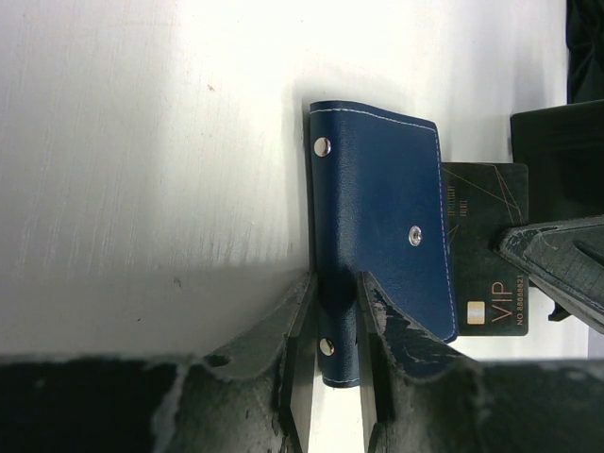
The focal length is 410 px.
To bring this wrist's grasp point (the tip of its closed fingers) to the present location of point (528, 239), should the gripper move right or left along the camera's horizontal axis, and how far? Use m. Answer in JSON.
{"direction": "right", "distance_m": 0.096}

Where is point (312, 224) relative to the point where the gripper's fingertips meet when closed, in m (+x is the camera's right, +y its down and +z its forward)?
(-0.008, -0.020, 0.006)

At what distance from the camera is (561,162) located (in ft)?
0.932

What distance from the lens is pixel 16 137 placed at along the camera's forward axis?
0.092 meters

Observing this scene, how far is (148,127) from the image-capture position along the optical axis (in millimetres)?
111

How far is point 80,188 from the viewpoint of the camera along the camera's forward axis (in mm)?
100

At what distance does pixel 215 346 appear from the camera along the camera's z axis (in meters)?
0.126

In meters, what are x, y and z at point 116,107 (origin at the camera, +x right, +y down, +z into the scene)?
(-0.046, -0.030, 0.106)

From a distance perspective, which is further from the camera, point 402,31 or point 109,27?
point 402,31

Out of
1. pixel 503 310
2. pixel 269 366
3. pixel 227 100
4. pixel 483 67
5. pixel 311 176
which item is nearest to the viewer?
pixel 269 366

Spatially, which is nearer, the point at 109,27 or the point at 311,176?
the point at 109,27

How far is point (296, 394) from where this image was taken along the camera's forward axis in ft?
0.269

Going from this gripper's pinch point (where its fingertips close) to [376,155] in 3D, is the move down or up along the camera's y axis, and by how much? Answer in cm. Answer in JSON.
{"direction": "up", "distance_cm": 4.6}

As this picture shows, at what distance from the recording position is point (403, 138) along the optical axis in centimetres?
16.5

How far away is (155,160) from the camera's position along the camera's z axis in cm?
11.3

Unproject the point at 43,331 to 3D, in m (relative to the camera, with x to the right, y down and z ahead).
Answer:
(-0.057, 0.023, 0.096)

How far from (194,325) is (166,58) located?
7.5 centimetres

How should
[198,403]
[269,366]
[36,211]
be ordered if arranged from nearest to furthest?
1. [198,403]
2. [269,366]
3. [36,211]

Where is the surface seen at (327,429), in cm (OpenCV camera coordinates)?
(1.0, 8.2, 16.2)

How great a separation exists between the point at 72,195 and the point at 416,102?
0.549 ft

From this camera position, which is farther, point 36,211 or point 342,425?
point 342,425

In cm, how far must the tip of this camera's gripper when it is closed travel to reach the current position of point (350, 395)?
5.9

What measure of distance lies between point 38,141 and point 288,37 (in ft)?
0.288

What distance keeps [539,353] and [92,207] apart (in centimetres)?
42.5

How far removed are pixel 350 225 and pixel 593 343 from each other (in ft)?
2.234

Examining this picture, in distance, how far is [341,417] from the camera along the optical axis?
6.65 inches

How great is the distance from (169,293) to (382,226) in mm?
81
